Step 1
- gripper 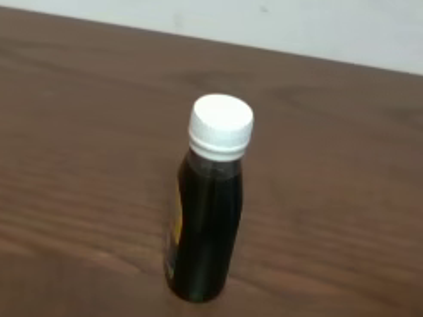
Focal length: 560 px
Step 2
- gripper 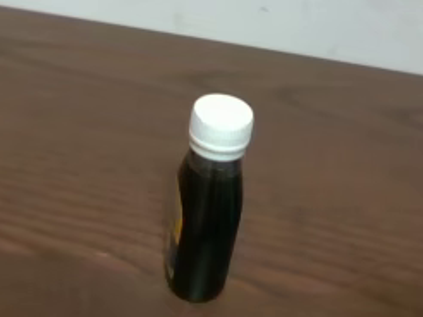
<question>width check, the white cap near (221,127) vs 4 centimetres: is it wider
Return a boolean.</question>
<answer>false</answer>
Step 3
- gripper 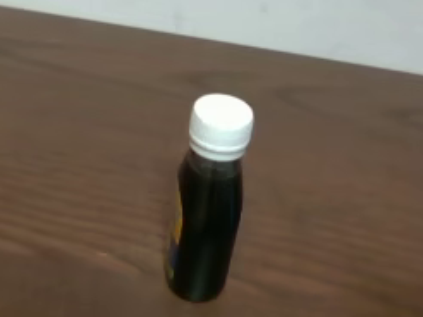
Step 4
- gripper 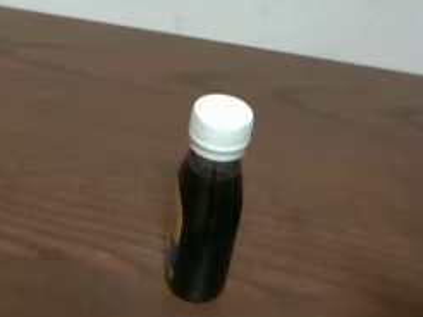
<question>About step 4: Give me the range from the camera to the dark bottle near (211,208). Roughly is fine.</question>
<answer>28 centimetres</answer>
